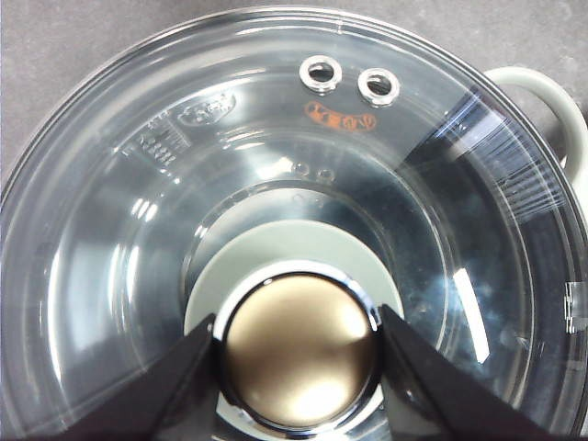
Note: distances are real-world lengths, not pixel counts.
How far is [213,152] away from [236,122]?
25mm

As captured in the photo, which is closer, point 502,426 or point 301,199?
point 502,426

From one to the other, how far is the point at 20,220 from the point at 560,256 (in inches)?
8.77

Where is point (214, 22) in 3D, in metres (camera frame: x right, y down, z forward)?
(-0.036, -0.079, 0.167)

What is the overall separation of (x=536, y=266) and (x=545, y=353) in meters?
0.037

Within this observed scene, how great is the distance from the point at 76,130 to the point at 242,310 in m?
0.114

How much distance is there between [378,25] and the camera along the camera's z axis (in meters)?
0.169

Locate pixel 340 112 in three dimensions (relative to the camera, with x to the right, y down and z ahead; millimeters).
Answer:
(17, -52, 203)

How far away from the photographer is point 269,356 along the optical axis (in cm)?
9.5

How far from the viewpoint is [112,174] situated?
0.642ft

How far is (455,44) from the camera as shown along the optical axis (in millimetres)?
320

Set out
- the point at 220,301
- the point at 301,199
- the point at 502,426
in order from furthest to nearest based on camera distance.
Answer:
the point at 301,199 > the point at 220,301 > the point at 502,426

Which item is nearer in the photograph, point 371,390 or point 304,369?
point 371,390

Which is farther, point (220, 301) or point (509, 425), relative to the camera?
point (220, 301)

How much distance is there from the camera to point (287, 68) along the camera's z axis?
183 millimetres

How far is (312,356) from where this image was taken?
96 mm

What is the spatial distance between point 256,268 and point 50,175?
0.113m

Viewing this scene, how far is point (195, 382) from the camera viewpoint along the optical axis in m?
0.085

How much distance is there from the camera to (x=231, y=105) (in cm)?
19.9

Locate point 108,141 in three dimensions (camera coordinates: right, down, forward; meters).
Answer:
(-0.086, -0.034, 0.183)

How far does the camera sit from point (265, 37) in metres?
0.174

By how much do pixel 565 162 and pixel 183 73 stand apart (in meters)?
0.177

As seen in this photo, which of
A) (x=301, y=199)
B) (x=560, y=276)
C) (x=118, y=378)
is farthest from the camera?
(x=301, y=199)
